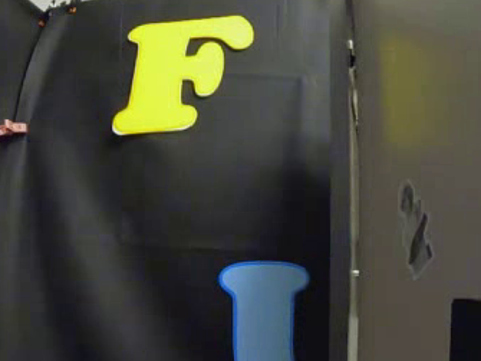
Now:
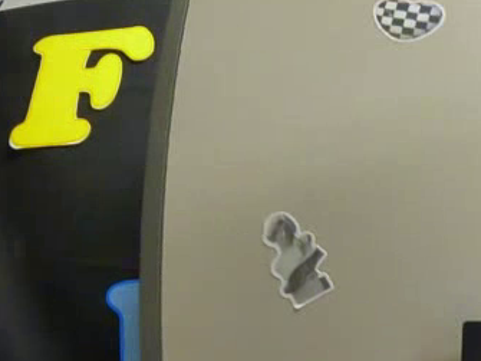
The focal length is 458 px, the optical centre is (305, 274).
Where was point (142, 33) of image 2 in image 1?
[240, 22]
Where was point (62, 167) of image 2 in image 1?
[173, 153]
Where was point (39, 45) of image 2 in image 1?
[134, 33]
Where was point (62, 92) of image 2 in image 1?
[163, 79]
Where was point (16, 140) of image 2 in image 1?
[119, 126]
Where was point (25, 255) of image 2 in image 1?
[134, 240]
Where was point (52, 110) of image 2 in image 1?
[155, 96]
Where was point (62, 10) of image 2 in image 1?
[151, 0]
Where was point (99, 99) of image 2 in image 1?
[203, 87]
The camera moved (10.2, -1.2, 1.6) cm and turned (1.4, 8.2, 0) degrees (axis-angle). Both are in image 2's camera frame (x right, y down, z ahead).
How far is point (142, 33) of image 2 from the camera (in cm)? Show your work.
Same point in image 1: (240, 22)
Lens distortion: too large to triangulate
Estimated depth ≈ 91.3 cm
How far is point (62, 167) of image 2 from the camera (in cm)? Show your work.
Same point in image 1: (173, 153)
Lens distortion: too large to triangulate
Estimated depth ≈ 84.5 cm
